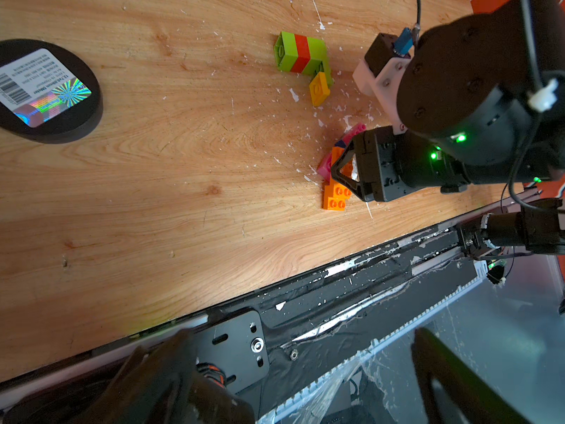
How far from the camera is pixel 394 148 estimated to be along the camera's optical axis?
226 millimetres

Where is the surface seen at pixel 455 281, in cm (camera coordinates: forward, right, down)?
(41.2, 31.8, 11.8)

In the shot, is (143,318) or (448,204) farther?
(448,204)

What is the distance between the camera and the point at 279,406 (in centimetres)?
27.3

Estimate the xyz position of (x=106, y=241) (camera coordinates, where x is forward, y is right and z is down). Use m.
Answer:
(0.237, -0.163, 0.025)

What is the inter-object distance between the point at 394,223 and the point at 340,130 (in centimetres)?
16.5

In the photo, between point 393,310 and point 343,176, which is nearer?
point 343,176

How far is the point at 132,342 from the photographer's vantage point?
237 millimetres

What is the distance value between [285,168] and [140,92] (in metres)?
0.177

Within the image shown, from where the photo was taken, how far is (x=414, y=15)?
48.2 cm

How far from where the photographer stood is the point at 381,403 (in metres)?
0.320

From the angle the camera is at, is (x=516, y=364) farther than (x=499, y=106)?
Yes

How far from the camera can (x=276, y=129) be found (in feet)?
1.050

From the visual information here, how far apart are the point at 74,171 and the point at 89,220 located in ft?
0.148

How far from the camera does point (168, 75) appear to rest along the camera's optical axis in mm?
278

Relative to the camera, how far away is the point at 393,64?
8.79 inches

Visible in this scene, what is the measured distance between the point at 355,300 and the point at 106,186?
319 mm

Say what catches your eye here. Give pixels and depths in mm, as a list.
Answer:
- label (36, 87): 216 mm
